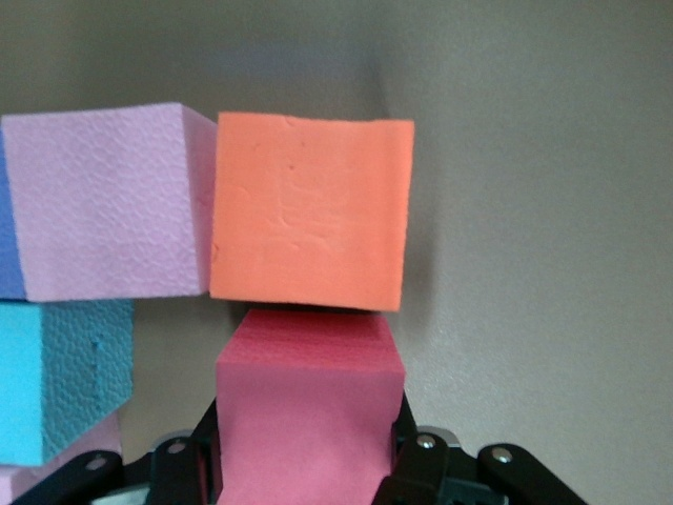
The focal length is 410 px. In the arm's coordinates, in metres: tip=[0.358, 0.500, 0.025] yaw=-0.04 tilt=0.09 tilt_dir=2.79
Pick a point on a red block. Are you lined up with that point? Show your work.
Red block: pixel (311, 421)
Going straight down, the gripper lands at: (312, 402)
Offset right in the image: about 0.006 m
Offset up in the image: about 0.013 m (as if seen from straight overhead; perspective puts the point's pixel below the landing spot)
Image right, in the arm's axes = (cos(yaw), sin(yaw)) = (cos(-0.04), sin(-0.04)) = (0.999, -0.040)
Image up, in the arm's axes = (-sin(yaw), cos(yaw)) = (0.040, 0.999)
Move = offset right * image right + offset up * image up = 0.006 * (0.999, -0.040) + 0.013 * (0.040, 0.999) = (0.007, 0.013) m
New position = tip + move = (0.358, 0.500) + (0.007, 0.013) = (0.365, 0.513) m
Distance to move = sqrt(0.007^2 + 0.013^2) = 0.015 m
Lined up (within 0.02 m)? 0.015 < 0.02, so yes
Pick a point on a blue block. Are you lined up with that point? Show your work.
Blue block: pixel (59, 374)
Going straight down, the gripper lands at: (312, 402)
Offset right in the image: about -0.091 m
Offset up in the image: about 0.017 m
Image right, in the arm's axes = (cos(yaw), sin(yaw)) = (cos(-0.04), sin(-0.04)) = (0.999, -0.040)
Image up, in the arm's axes = (-sin(yaw), cos(yaw)) = (0.040, 0.999)
Move = offset right * image right + offset up * image up = -0.091 * (0.999, -0.040) + 0.017 * (0.040, 0.999) = (-0.090, 0.021) m
New position = tip + move = (0.358, 0.500) + (-0.090, 0.021) = (0.268, 0.521) m
Distance to move = sqrt((-0.090)^2 + 0.021^2) = 0.092 m
Lined up (within 0.02 m)? 0.092 >= 0.02, so no
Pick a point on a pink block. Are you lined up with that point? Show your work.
Pink block: pixel (105, 205)
Going straight down, the gripper lands at: (312, 402)
Offset right in the image: about -0.058 m
Offset up in the image: about 0.078 m
Image right, in the arm's axes = (cos(yaw), sin(yaw)) = (cos(-0.04), sin(-0.04)) = (0.999, -0.040)
Image up, in the arm's axes = (-sin(yaw), cos(yaw)) = (0.040, 0.999)
Move = offset right * image right + offset up * image up = -0.058 * (0.999, -0.040) + 0.078 * (0.040, 0.999) = (-0.055, 0.080) m
New position = tip + move = (0.358, 0.500) + (-0.055, 0.080) = (0.303, 0.580) m
Distance to move = sqrt((-0.055)^2 + 0.080^2) = 0.097 m
Lined up (within 0.02 m)? 0.097 >= 0.02, so no
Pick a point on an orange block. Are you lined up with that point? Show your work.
Orange block: pixel (311, 217)
Going straight down, the gripper lands at: (312, 402)
Offset right in the image: about 0.006 m
Offset up in the image: about 0.074 m
Image right, in the arm's axes = (cos(yaw), sin(yaw)) = (cos(-0.04), sin(-0.04)) = (0.999, -0.040)
Image up, in the arm's axes = (-sin(yaw), cos(yaw)) = (0.040, 0.999)
Move = offset right * image right + offset up * image up = 0.006 * (0.999, -0.040) + 0.074 * (0.040, 0.999) = (0.009, 0.074) m
New position = tip + move = (0.358, 0.500) + (0.009, 0.074) = (0.367, 0.574) m
Distance to move = sqrt(0.009^2 + 0.074^2) = 0.075 m
Lined up (within 0.02 m)? 0.075 >= 0.02, so no
